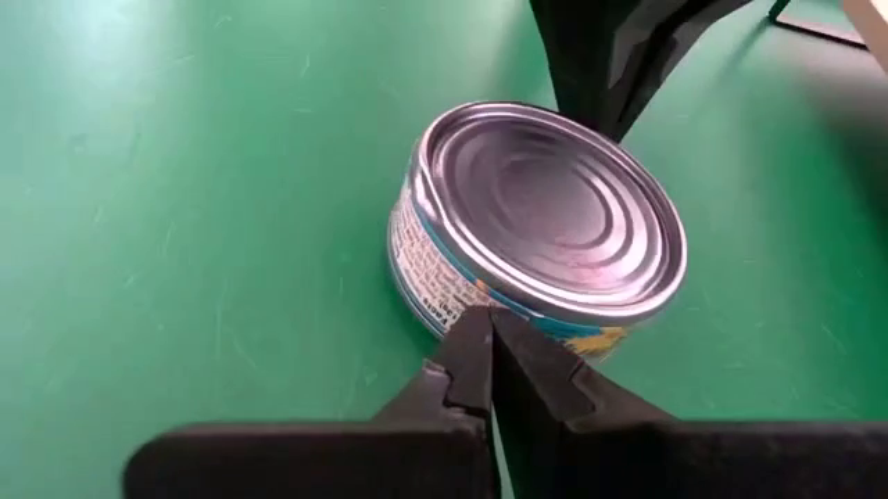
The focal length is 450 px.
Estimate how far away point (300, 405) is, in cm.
12.2
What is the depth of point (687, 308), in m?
0.167
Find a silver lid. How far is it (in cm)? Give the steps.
Pixel: (547, 209)
Edge pixels: (416, 148), (681, 280)
Size in the image = sqrt((681 - 416)^2 + (280 - 148)^2) = 296 px
Actual size ≈ 7.6 cm
Distance = focal length * actual size / size in the image = 450 * 7.6 / 296 = 11.6 cm
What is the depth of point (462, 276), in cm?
10.5
